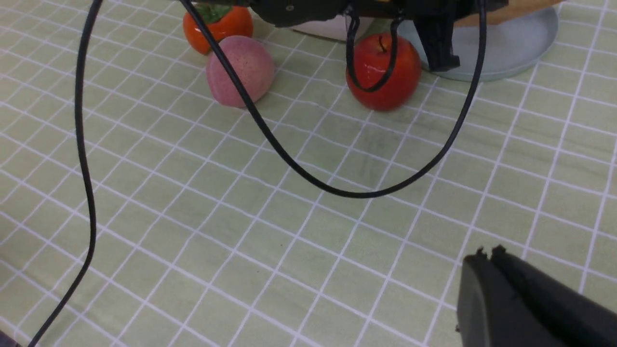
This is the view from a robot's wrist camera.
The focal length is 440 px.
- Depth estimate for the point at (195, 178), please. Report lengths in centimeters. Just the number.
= 47.9
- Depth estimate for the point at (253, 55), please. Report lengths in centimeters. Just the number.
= 48.2
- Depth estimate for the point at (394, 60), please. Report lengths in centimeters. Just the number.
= 42.2
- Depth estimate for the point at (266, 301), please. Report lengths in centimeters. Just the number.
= 38.7
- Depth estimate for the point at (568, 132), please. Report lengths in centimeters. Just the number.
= 43.9
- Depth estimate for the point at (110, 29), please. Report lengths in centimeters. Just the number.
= 66.4
